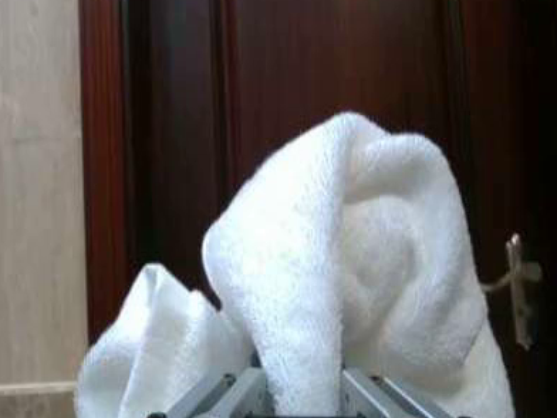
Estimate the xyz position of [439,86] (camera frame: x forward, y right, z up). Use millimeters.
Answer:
(835, 291, 167)

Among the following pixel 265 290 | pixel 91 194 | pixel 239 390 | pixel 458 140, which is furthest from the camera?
pixel 458 140

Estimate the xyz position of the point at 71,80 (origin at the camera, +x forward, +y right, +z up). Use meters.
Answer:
(0.748, -0.341, 0.159)

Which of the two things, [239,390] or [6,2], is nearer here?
[239,390]

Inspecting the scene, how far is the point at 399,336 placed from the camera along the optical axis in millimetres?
211

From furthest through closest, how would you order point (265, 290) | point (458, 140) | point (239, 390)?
point (458, 140), point (265, 290), point (239, 390)

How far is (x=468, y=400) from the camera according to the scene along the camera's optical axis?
0.21m

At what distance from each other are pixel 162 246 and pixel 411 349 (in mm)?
660

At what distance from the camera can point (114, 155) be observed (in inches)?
27.90

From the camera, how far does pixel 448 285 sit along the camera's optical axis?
0.22 meters

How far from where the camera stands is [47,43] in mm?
753

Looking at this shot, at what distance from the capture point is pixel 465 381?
0.714 feet

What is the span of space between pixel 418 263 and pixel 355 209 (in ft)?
0.12

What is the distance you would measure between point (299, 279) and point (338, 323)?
2.1 cm

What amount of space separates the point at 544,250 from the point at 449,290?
0.69 m

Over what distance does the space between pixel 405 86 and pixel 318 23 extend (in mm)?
180

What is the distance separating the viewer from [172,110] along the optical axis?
2.730ft

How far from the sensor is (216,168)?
826 mm

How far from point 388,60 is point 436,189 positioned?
0.65 metres

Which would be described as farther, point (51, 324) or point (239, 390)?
point (51, 324)

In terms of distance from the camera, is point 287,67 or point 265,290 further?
point 287,67

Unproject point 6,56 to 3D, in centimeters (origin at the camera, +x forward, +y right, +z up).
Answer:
(75.1, -45.3, 19.0)

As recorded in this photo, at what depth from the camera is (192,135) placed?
82.9 cm
